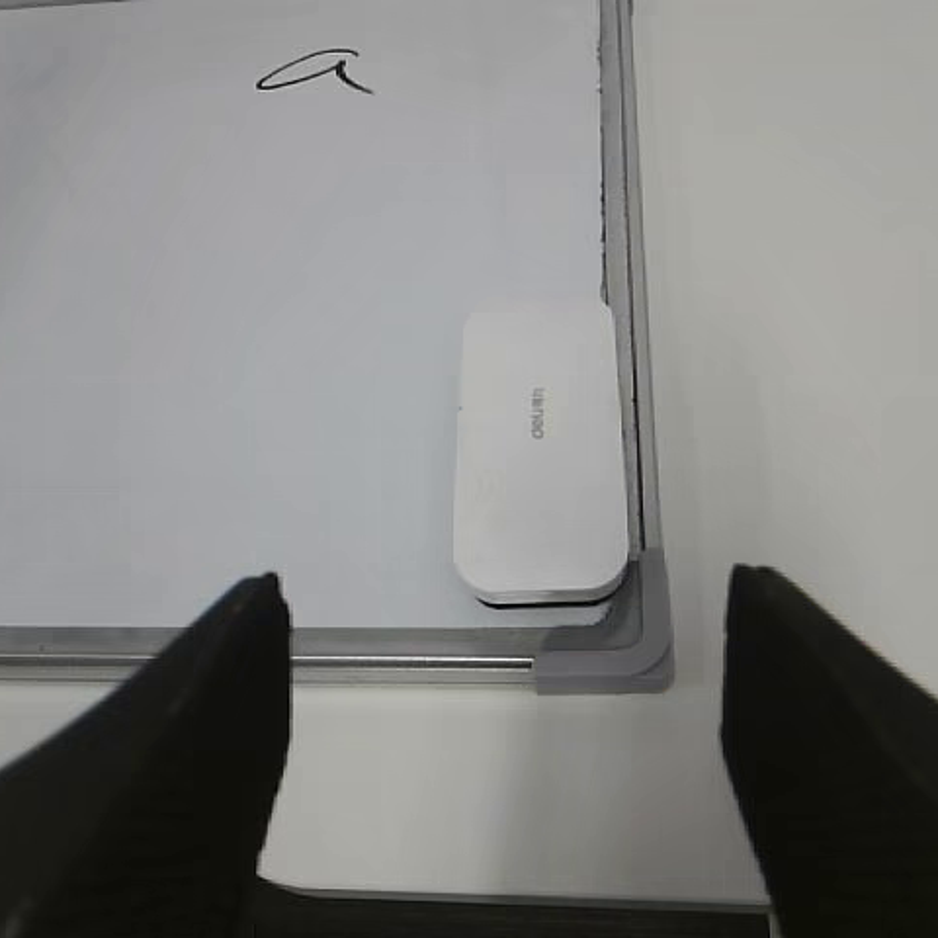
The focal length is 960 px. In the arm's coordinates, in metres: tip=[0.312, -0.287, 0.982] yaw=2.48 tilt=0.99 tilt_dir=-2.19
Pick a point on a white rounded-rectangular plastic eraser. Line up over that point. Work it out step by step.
White rounded-rectangular plastic eraser: at (542, 450)
Where the gripper would land: (540, 880)
Error right in the picture ~ 0.006 m
Error up in the picture ~ 0.143 m
Picture right, in the arm's axes = (cos(yaw), sin(yaw)) = (cos(2.48), sin(2.48)) = (-0.789, 0.614)
Picture up, in the arm's axes = (-sin(yaw), cos(yaw)) = (-0.614, -0.789)
Move = error right * picture right + error up * picture up = 0.006 * (-0.789, 0.614) + 0.143 * (-0.614, -0.789) = (-0.093, -0.109) m
Goal = tip + move = (0.312, -0.287) + (-0.093, -0.109) = (0.219, -0.396) m
Length of the move = sqrt((-0.093)**2 + (-0.109)**2) = 0.143 m
Lined up already (within 0.02 m)? 0.143 >= 0.02, so no
